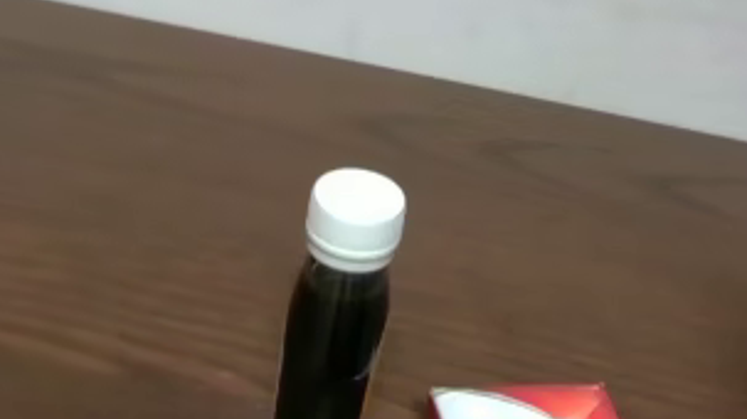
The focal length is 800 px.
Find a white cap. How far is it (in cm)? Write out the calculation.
Pixel: (361, 203)
Endpoints: (345, 270), (365, 171)
Apparent span = √((365 - 345)² + (270 - 171)²) = 101 px
Real span ≈ 3.1 cm
Distance = focal length · real span / apparent span = 800 · 3.1 / 101 = 24.6 cm
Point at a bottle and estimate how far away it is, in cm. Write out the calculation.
Pixel: (338, 314)
Endpoints: (290, 317), (380, 334)
Apparent span = √((380 - 290)² + (334 - 317)²) = 92 px
Real span ≈ 2.9 cm
Distance = focal length · real span / apparent span = 800 · 2.9 / 92 = 25.2 cm
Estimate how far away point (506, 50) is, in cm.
58.3
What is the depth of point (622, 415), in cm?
35.4
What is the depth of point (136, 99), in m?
0.488
